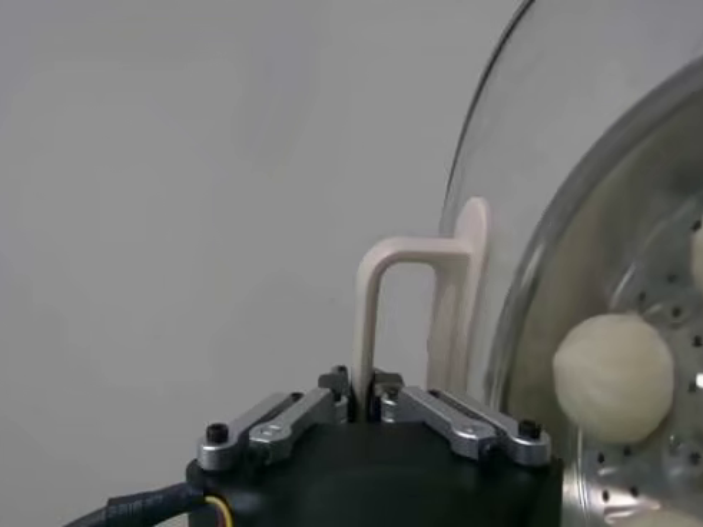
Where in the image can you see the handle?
(368, 304)

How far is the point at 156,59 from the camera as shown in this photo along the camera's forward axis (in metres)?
0.502

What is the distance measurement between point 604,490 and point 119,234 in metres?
0.514

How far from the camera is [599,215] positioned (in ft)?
1.003

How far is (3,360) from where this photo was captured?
54.2cm

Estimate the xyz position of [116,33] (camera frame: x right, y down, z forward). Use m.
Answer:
(-0.253, -0.247, 0.496)

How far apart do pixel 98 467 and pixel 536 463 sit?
603 millimetres

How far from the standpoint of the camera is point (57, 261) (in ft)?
1.733

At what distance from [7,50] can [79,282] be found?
0.856 ft

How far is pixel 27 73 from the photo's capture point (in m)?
0.496

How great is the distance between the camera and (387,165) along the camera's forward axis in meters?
0.535

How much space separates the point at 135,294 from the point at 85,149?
171 mm

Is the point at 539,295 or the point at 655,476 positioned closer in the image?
the point at 655,476

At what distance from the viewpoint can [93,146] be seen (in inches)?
20.14

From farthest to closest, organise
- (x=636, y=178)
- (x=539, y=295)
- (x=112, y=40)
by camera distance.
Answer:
(x=112, y=40) > (x=539, y=295) > (x=636, y=178)

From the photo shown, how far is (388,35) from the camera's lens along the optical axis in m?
0.514

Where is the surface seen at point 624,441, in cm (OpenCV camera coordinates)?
(16.2, 10.6, 28.2)

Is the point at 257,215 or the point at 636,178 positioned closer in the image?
the point at 636,178
